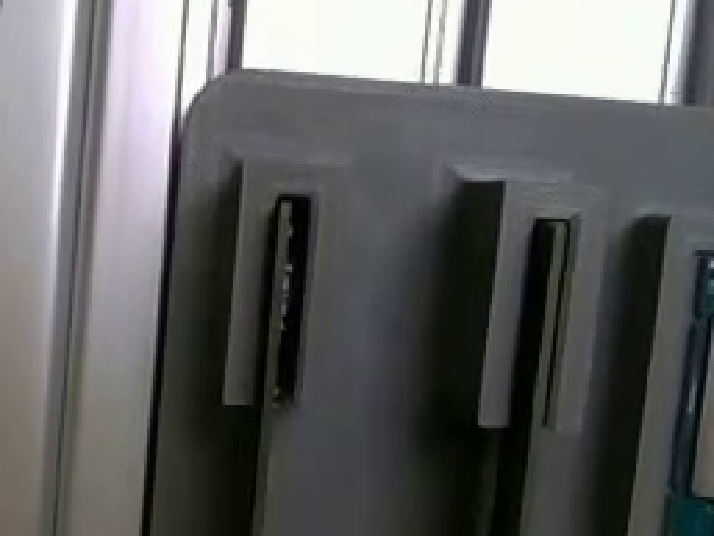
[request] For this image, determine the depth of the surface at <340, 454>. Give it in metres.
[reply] 0.18 m
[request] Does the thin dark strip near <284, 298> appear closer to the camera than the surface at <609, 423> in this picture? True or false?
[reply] true
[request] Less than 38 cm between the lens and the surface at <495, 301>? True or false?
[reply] true
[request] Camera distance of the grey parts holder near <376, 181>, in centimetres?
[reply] 18 cm
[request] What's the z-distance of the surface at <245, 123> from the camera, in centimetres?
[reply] 18 cm
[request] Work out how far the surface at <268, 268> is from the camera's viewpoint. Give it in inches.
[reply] 6 in
